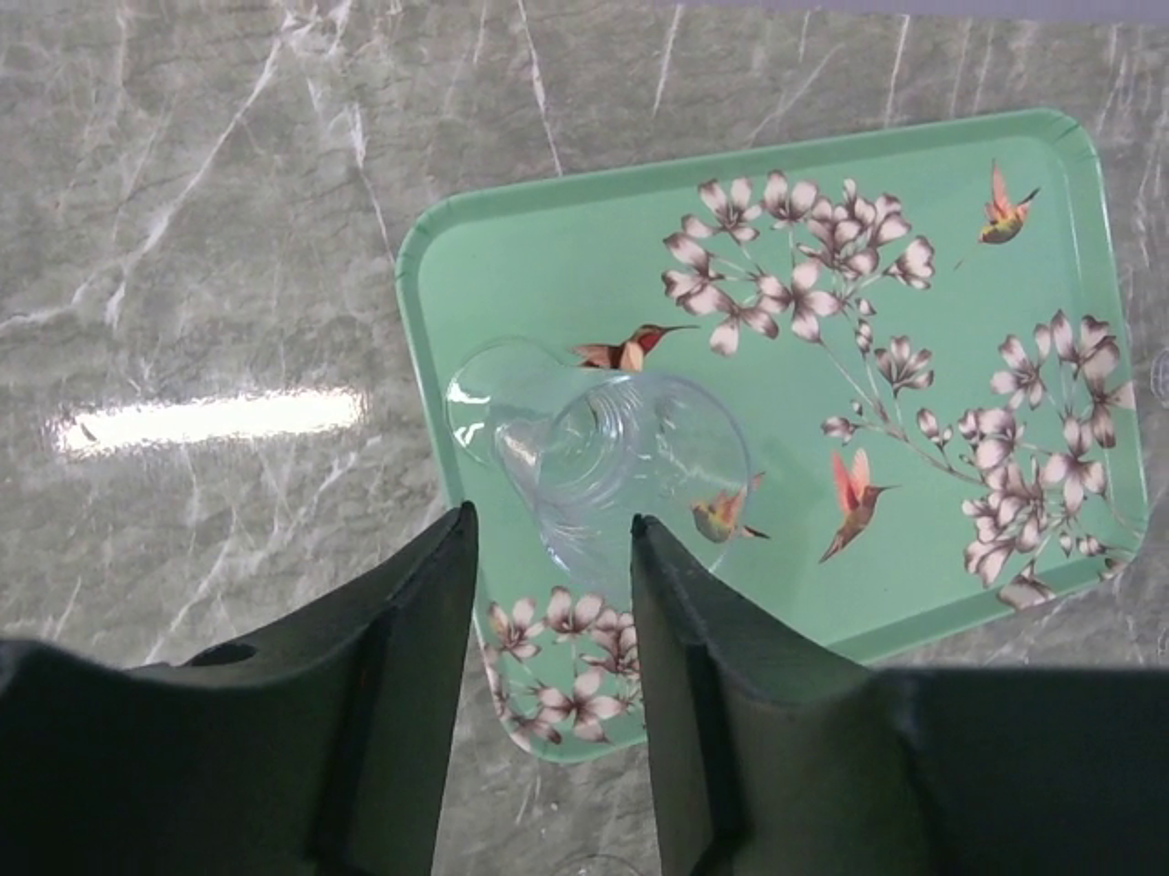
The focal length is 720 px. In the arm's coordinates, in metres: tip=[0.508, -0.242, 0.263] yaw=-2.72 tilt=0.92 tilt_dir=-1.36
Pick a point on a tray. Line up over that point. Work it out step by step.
Tray: at (1005, 438)
Going straight down, the gripper lands at: (453, 478)
Error right in the picture ≈ 0.351 m
Error up in the picture ≈ 0.026 m
Picture right, in the arm's axes = (cos(yaw), sin(yaw)) = (cos(-2.72), sin(-2.72)) = (-0.912, -0.409)
Picture up, in the arm's axes = (-sin(yaw), cos(yaw)) = (0.409, -0.912)
Move = error right × picture right + error up × picture up = 0.351 × (-0.912, -0.409) + 0.026 × (0.409, -0.912) = (-0.309, -0.167) m
Target = tip + move = (0.508, -0.242) + (-0.309, -0.167) = (0.199, -0.409) m
Length of the move = √((-0.309)² + (-0.167)²) = 0.351 m
Lined up before moving (within 0.02 m)? 0.351 ≥ 0.02, so no
